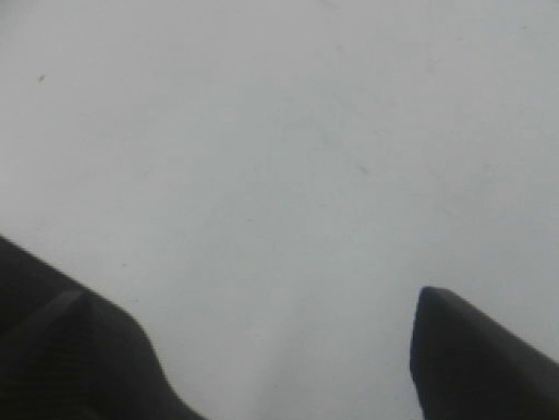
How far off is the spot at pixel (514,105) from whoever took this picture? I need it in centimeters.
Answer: 34.5 cm
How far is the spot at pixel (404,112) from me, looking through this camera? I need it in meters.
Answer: 0.338 m
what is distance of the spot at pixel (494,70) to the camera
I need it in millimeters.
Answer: 349 mm
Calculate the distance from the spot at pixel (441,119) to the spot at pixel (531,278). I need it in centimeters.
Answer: 10.6 cm
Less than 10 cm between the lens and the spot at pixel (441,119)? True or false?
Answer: False
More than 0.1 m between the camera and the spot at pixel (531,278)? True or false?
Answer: True
